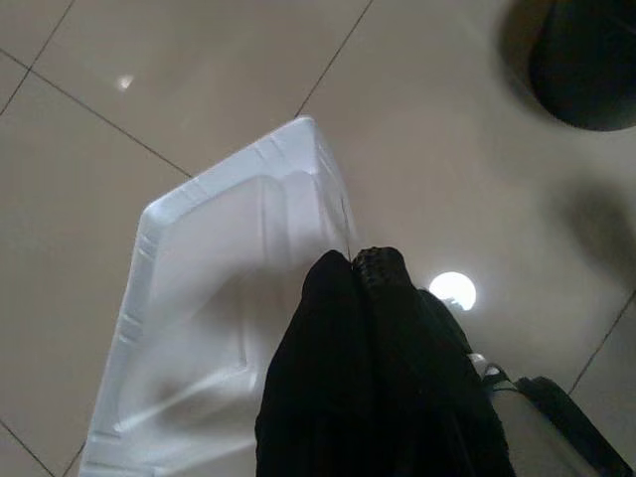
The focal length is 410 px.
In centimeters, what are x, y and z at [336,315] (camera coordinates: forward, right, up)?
(6.9, 0.2, -1.3)

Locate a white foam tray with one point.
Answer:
[209,329]

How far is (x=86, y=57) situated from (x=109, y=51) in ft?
0.162

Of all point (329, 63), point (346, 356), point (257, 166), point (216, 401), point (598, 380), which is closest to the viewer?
point (346, 356)

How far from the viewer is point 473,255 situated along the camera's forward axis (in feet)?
1.975

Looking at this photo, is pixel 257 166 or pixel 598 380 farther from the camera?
pixel 598 380

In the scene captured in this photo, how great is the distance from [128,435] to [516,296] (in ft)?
1.852

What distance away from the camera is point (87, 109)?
798 mm

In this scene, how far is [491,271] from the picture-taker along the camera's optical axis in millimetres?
595

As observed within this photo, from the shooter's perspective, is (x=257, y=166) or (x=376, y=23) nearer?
(x=257, y=166)

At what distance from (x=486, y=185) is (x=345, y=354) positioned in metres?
0.609

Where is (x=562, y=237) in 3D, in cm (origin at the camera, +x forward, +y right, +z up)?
(58.4, 34.9, -0.1)

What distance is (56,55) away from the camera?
819mm

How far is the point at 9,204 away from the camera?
2.646 ft

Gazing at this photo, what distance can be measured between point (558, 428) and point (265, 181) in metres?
0.238

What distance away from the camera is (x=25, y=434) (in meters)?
0.720

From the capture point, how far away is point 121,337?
0.167 meters

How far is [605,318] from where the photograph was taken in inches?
22.08
